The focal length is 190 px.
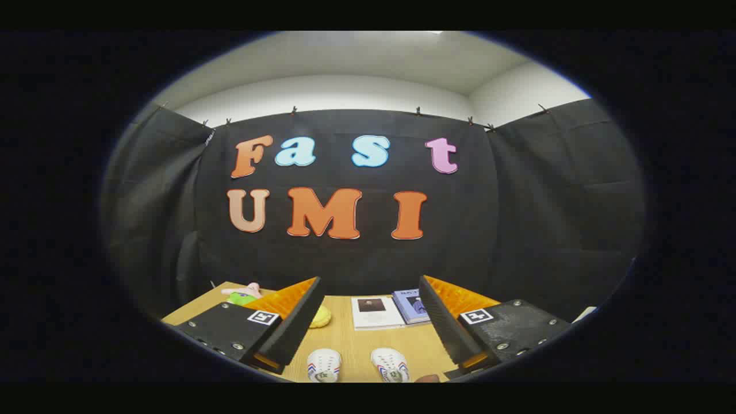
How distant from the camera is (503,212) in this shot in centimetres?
107.1

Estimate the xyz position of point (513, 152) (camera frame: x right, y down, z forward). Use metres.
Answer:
(0.967, -0.490, 0.970)

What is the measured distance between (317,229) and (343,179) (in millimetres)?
331

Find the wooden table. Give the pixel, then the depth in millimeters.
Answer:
[345, 340], 512 millimeters

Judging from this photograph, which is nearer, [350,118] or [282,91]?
[350,118]

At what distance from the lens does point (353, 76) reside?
1.782m

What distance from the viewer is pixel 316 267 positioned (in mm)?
931

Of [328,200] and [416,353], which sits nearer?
[416,353]

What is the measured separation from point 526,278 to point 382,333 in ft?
3.247

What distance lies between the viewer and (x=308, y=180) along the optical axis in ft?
3.153

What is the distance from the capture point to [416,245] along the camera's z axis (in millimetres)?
1007

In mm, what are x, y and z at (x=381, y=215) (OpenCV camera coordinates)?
(41, 9, 992)

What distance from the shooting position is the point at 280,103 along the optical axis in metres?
1.610

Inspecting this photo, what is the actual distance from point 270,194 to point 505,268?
5.133 ft

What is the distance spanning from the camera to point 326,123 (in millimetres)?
1002

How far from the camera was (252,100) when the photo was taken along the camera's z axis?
60.79 inches

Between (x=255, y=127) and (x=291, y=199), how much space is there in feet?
2.180

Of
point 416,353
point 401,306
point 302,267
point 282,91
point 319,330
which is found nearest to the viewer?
point 416,353
